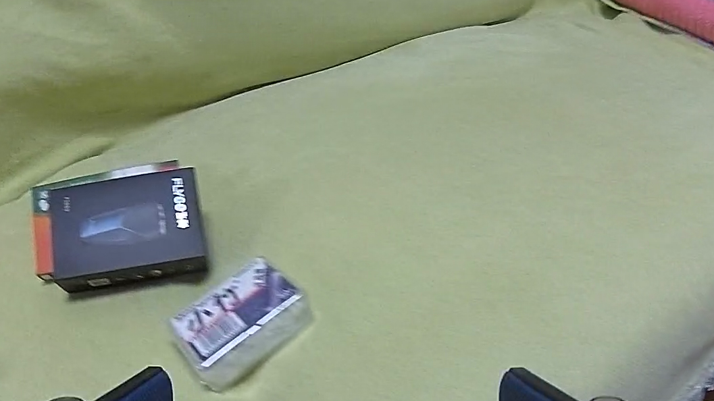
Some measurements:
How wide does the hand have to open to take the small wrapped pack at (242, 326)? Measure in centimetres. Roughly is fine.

Roughly 6 cm

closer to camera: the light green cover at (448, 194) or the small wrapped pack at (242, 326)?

The small wrapped pack

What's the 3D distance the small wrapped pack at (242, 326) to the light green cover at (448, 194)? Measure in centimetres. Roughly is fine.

Roughly 21 cm

